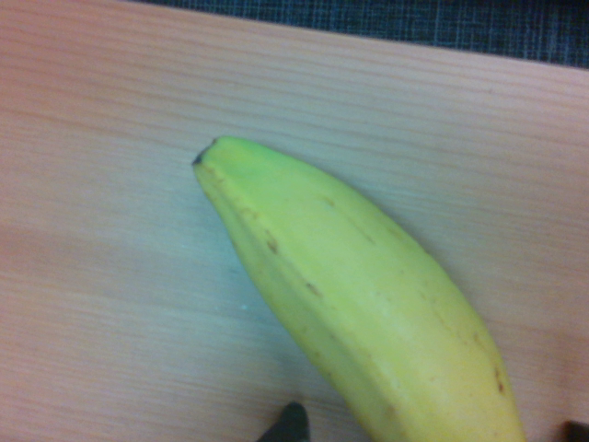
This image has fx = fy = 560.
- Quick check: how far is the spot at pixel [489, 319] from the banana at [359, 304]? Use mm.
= 49
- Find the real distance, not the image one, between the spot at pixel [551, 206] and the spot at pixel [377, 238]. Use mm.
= 54
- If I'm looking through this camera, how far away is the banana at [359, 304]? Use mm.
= 111
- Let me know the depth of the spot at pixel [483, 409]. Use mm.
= 109
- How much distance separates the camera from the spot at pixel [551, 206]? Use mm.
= 143
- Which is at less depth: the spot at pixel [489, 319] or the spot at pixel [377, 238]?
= spot at pixel [377, 238]
